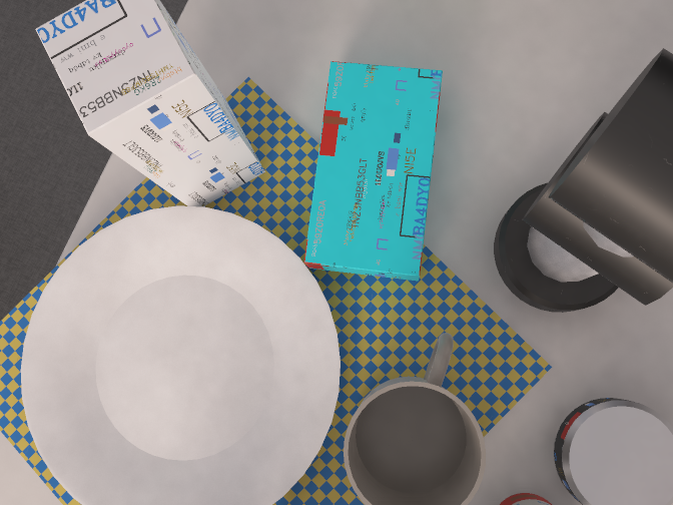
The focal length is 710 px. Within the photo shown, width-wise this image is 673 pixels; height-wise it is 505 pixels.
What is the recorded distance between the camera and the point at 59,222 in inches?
53.68

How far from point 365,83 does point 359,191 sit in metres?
0.087

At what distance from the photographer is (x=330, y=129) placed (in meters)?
0.557

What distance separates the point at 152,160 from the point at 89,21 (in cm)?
9.6

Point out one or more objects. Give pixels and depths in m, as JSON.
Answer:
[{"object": "mug", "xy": [416, 441], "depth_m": 0.551}, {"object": "can", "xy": [619, 455], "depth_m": 0.510}, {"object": "box", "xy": [149, 97], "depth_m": 0.384}, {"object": "plate", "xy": [180, 364], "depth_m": 0.573}]

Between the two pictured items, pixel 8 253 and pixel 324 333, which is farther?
pixel 8 253

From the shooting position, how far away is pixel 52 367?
570mm

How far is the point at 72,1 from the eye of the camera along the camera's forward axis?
1.426 metres

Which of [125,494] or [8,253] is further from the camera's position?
[8,253]

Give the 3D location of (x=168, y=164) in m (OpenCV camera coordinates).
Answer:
(-0.113, -0.059, 0.477)

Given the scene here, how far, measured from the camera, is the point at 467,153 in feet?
1.918

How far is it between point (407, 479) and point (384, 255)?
17.3 cm

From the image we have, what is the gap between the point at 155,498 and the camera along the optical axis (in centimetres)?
55.1

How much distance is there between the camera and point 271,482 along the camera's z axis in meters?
0.541

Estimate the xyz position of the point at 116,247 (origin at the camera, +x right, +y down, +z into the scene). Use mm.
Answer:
(-179, -4, 578)

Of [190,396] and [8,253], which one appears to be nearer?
[190,396]

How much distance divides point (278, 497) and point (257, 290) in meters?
0.159

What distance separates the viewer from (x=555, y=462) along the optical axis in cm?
54.0
